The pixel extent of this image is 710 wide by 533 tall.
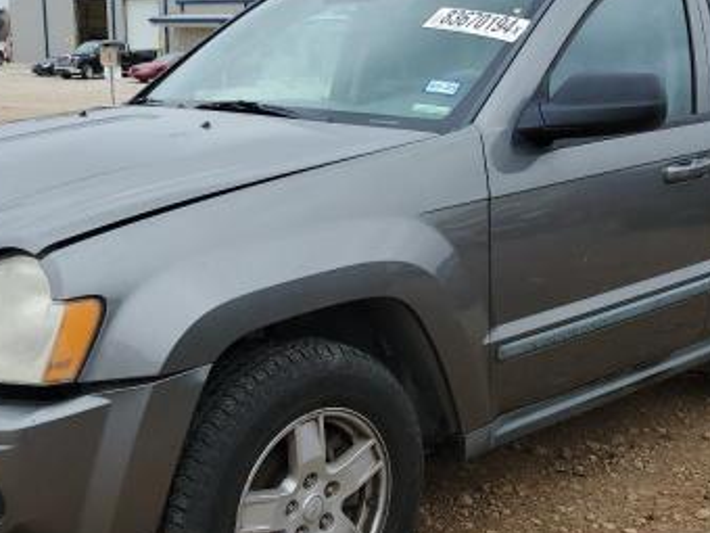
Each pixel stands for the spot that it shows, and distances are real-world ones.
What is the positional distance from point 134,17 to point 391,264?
208ft

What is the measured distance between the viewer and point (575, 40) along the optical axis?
3.34 meters

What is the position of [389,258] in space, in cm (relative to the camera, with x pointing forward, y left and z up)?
(270, -9, 2)

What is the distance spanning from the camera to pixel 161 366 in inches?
89.4

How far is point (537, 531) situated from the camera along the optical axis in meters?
3.51

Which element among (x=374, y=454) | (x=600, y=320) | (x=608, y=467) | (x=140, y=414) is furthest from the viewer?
(x=608, y=467)

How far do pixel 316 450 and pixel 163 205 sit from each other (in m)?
0.72

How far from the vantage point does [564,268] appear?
322 cm

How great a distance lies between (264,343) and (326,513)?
0.48 metres

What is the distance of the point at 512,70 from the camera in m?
3.14

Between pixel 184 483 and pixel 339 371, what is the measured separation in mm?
474

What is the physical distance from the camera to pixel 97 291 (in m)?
2.24

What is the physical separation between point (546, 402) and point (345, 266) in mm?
1049

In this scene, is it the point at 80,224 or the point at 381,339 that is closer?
the point at 80,224

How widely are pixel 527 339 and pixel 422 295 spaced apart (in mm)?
493

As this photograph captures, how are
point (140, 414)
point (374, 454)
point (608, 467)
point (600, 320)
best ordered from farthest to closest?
1. point (608, 467)
2. point (600, 320)
3. point (374, 454)
4. point (140, 414)

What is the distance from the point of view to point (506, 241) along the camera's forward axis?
3020 mm

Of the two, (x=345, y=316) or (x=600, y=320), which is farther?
(x=600, y=320)

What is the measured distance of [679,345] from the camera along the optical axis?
3.83 metres

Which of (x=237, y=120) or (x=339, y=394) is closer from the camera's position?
(x=339, y=394)

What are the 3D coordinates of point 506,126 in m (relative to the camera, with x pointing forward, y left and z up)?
(3.05, -0.43, 0.39)

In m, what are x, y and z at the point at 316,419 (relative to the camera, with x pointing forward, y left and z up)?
(2.64, 0.10, -0.38)

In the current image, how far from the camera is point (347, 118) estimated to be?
10.5 feet
